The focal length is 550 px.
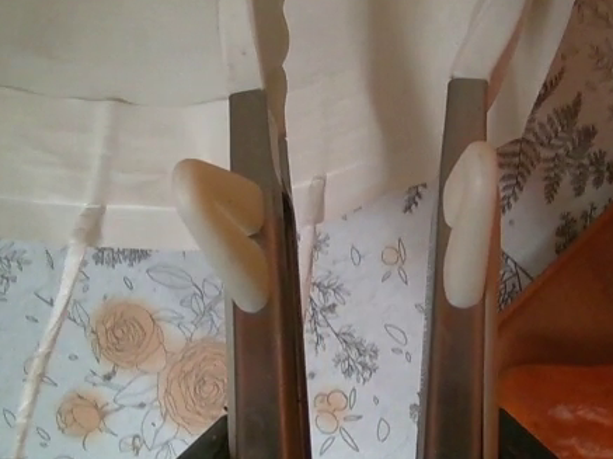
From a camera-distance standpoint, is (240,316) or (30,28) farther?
(30,28)

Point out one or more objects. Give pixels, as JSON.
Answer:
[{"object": "cord handle", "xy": [49, 333]}]

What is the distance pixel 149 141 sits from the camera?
0.226m

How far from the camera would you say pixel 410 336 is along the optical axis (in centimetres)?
21.7

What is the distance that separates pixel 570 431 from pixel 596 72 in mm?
144

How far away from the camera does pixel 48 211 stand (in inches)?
9.07

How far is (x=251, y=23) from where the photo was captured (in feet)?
0.319

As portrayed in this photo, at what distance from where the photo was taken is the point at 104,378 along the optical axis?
0.233 metres

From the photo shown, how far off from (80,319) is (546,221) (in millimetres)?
198

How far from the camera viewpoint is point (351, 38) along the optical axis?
0.706ft

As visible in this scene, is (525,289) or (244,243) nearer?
(244,243)

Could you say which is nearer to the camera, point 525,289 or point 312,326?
point 525,289

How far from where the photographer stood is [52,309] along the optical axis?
9.46 inches

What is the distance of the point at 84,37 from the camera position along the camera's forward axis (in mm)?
241

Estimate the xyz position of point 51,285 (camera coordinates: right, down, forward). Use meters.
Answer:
(-0.109, 0.024, 0.242)

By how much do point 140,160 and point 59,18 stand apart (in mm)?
75

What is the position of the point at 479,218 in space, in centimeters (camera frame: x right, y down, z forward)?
(2.5, -0.2, 7.6)

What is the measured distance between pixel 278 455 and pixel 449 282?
0.034 meters
